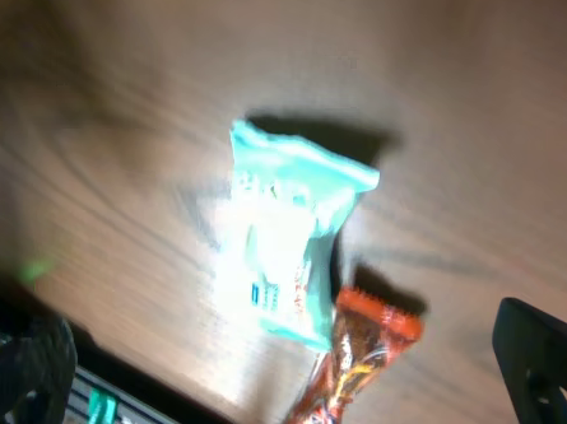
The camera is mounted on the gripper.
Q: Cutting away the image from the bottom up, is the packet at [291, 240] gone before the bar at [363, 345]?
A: No
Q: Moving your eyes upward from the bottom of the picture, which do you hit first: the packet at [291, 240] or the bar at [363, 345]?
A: The bar
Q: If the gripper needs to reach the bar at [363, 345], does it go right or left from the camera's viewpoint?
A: Right
